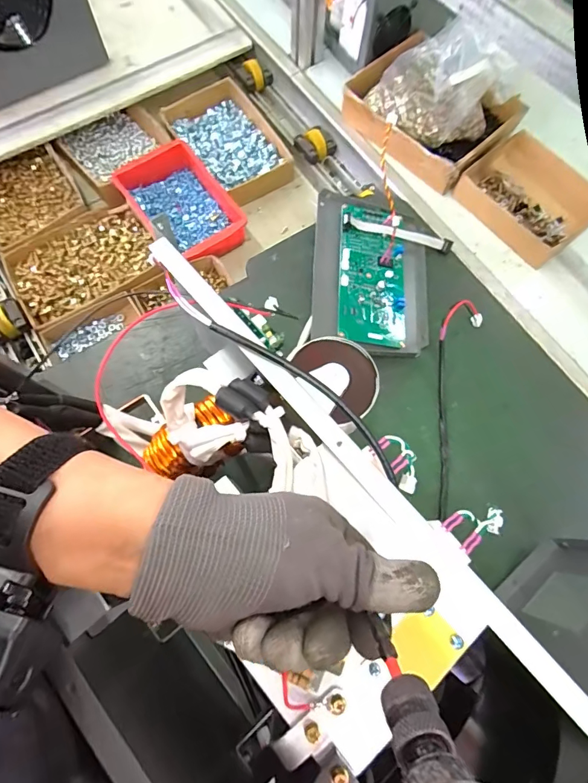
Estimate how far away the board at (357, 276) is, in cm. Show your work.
Endpoints: (374, 195), (373, 354)
Actual size ≈ 21.4 cm
Size in the image = √((374 − 373)² + (354 − 195)²) = 159 px
Focal length ≈ 420 px
Depth = focal length × actual size ÷ size in the image = 420 × 21.4 ÷ 159 = 56.5 cm
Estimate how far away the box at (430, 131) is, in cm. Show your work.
Endpoints: (380, 57), (481, 157)
Actual size ≈ 20.8 cm
Size in the image = √((481 − 380)² + (157 − 57)²) = 142 px
Depth = focal length × actual size ÷ size in the image = 420 × 20.8 ÷ 142 = 61.5 cm
